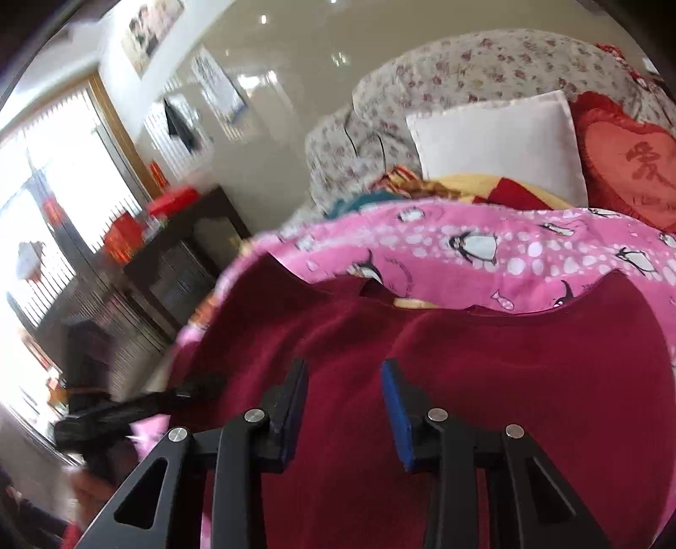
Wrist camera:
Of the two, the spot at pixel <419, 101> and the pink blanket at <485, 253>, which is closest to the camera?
The pink blanket at <485, 253>.
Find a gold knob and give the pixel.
Not found.
